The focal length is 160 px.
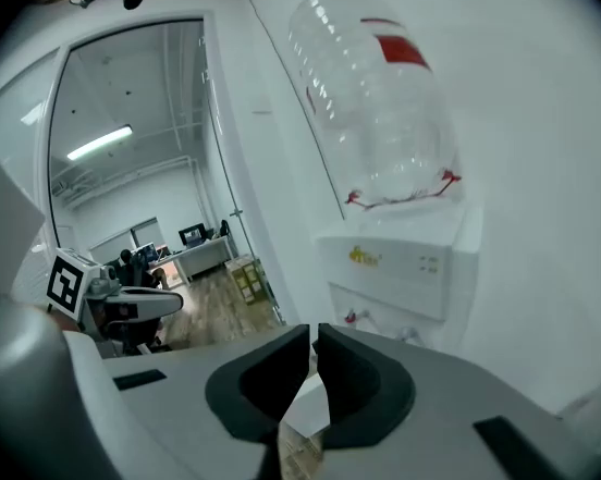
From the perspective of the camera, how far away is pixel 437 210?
22.0 centimetres

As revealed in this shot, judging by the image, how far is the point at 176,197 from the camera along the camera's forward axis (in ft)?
11.184

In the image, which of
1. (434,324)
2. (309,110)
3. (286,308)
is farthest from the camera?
(286,308)

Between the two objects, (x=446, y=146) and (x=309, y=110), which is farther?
(x=309, y=110)

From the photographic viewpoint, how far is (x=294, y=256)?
847mm

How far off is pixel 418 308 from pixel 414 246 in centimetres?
9.0

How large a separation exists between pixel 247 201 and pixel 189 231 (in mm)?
3552

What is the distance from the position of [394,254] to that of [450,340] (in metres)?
0.149

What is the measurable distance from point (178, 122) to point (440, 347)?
413.1cm

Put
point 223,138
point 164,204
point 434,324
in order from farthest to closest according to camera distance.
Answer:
point 164,204 > point 223,138 > point 434,324

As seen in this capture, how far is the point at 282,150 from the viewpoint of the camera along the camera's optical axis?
0.774m

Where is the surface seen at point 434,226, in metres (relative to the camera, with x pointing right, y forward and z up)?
(0.177, 0.178, 0.018)

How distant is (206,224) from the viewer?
375.8 cm

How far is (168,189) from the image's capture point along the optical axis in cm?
329.8

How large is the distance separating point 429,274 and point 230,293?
8.511ft

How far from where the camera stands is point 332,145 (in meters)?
0.530

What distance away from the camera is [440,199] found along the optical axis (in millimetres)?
227

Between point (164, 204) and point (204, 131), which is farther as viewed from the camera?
point (164, 204)

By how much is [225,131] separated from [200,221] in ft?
12.080

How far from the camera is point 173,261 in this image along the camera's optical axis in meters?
3.329

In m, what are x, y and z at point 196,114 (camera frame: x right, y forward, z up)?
(-1.954, 2.384, 2.311)

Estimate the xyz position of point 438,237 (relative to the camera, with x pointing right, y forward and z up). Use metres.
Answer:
(0.157, 0.153, 0.003)
